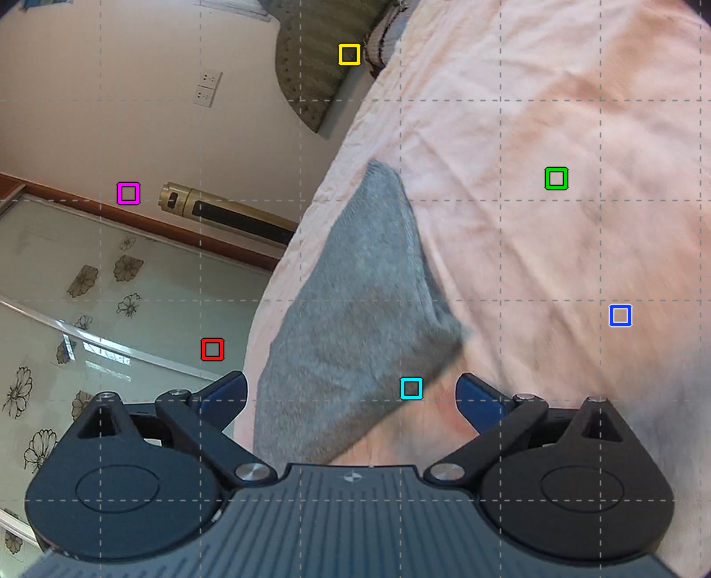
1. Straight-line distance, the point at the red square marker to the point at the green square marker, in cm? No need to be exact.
129 centimeters
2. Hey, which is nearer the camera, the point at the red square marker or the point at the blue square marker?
The point at the blue square marker
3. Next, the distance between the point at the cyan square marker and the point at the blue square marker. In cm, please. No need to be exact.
13 centimeters
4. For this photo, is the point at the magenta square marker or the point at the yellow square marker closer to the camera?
The point at the yellow square marker
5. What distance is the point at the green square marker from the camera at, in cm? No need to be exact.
12 centimeters
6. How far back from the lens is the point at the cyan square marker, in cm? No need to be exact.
19 centimeters
